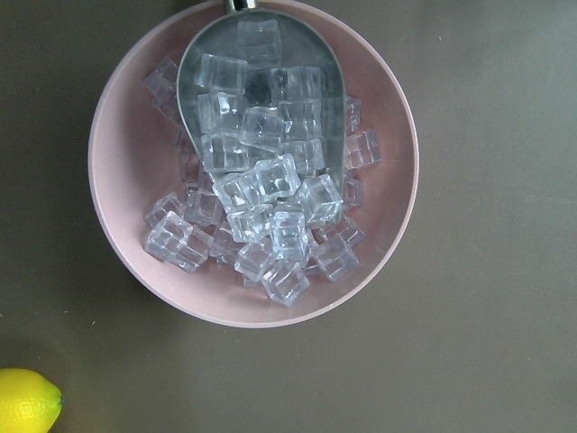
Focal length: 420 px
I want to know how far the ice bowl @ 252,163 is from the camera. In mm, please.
Depth: 264 mm.

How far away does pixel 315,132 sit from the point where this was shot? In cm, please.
26.5 cm from the camera.

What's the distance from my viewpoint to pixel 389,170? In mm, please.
Maybe 295 mm.

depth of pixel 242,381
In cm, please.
Somewhere near 37.4 cm.

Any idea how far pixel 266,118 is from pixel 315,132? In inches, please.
approx 1.3 in

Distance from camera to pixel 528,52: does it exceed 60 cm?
no

